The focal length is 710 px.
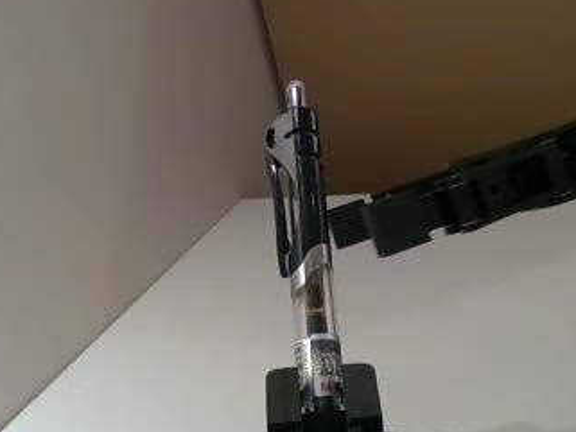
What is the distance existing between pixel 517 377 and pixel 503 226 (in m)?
0.24

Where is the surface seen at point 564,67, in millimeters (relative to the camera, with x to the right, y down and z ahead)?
(306, -165, 767)

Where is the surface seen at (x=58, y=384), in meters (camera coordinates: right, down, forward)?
(-0.197, 0.144, 0.623)

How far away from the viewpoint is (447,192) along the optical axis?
23.8 cm

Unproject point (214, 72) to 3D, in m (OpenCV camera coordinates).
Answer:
(-0.090, -0.176, 0.853)

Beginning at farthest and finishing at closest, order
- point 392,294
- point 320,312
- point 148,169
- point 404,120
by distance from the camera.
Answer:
point 404,120, point 148,169, point 392,294, point 320,312

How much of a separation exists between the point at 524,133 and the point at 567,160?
593 millimetres

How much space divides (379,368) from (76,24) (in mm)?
410

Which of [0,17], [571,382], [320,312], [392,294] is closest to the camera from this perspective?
[320,312]

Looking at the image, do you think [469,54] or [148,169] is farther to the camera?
[469,54]

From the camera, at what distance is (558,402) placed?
47.4 centimetres

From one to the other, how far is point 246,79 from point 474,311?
46.5 centimetres

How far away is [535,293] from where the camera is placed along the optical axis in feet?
1.96

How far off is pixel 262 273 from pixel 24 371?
24.3 cm

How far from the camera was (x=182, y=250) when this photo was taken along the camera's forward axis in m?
0.80

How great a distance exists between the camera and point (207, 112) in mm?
839

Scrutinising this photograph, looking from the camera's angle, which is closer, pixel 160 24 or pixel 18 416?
pixel 18 416

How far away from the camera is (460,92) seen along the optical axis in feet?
2.74

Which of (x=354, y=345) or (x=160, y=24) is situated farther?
(x=160, y=24)

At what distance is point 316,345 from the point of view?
16.5cm

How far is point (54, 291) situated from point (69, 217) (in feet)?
0.22

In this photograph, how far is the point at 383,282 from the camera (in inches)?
26.26

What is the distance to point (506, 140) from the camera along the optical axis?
2.753 feet
